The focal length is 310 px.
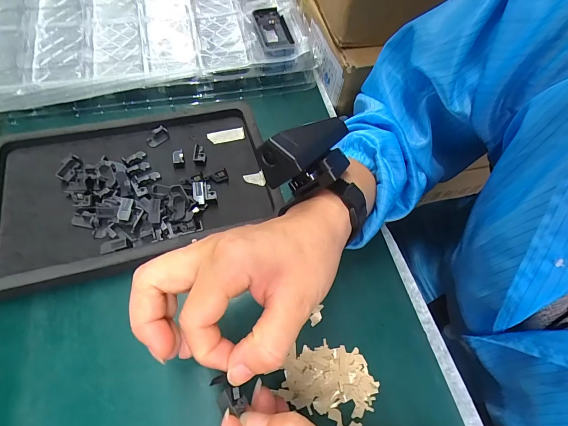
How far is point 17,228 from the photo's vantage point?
0.260 metres

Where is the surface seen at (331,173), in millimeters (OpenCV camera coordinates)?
(30, -25, 203)

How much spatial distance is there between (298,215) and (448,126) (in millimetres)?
166

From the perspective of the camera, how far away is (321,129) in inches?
8.58

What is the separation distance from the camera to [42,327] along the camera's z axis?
235 millimetres

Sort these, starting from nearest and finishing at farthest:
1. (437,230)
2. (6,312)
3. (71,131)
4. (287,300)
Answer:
1. (287,300)
2. (6,312)
3. (71,131)
4. (437,230)

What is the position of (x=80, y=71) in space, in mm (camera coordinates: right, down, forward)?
(-207, -144, 319)

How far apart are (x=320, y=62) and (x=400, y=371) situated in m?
0.337

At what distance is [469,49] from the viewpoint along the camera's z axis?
22.8 cm

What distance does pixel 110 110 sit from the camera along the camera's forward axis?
34.0 cm

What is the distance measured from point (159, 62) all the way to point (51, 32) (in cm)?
12.2

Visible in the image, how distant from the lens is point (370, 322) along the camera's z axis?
0.265m

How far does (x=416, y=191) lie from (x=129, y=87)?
30.1 centimetres

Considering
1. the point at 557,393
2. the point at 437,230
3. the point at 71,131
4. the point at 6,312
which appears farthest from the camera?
the point at 437,230

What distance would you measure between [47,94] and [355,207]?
31.9 centimetres

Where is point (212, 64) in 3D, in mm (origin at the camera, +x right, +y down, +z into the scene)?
(-79, -165, 351)

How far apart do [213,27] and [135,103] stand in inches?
5.29

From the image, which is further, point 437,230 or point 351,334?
point 437,230

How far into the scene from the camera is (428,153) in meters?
0.278

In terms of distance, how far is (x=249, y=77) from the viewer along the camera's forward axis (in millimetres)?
362

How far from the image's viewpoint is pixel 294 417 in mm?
144

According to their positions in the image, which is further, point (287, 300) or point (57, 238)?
point (57, 238)

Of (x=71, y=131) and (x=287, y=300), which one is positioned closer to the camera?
(x=287, y=300)
